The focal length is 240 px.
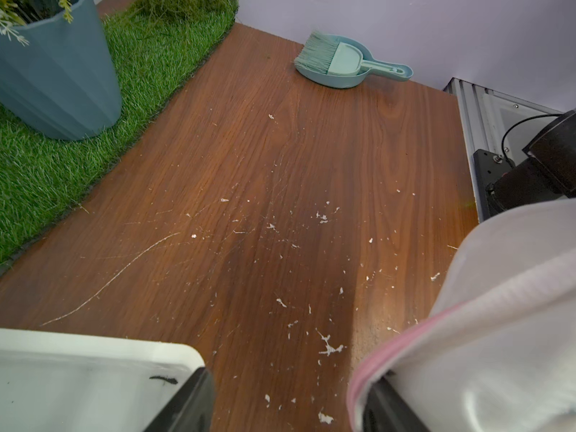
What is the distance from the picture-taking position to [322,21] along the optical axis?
50.0 centimetres

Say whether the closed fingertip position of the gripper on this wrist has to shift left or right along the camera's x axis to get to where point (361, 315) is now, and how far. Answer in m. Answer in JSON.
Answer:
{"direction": "right", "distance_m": 0.083}

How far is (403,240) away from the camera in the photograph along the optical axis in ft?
1.05

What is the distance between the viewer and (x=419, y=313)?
0.28 metres

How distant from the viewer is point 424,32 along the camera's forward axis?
0.49 m

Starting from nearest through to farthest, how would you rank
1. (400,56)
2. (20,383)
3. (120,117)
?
(20,383), (120,117), (400,56)

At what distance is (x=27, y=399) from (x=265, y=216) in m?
0.26

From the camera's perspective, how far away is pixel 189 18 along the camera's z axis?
1.448 feet

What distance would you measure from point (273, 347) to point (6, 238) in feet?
0.92

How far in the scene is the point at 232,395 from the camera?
0.676 ft

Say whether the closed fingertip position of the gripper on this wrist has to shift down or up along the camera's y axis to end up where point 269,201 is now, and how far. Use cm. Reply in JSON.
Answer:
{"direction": "up", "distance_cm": 7.4}

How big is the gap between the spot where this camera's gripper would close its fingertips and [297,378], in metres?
0.16

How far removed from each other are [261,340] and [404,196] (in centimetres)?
27.1

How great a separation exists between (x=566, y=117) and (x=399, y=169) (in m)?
0.18

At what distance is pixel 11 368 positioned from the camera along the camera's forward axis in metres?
0.19

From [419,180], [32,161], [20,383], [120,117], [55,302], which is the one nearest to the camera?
[20,383]

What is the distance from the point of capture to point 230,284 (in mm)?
255

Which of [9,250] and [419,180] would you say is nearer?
[9,250]

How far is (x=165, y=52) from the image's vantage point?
397 millimetres

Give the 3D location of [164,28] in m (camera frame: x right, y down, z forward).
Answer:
(-0.208, -0.291, 0.426)

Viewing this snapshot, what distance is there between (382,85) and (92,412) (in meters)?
0.59

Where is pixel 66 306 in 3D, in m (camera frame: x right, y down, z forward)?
(-0.210, 0.080, 0.219)

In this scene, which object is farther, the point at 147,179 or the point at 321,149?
the point at 321,149

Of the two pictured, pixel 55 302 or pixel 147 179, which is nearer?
pixel 55 302

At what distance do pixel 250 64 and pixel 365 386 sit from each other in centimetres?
48.9

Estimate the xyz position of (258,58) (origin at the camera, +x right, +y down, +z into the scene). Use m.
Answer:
(-0.056, -0.268, 0.465)

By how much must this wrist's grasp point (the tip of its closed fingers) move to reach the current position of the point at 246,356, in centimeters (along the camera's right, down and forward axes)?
(-3.9, 6.9, 13.2)
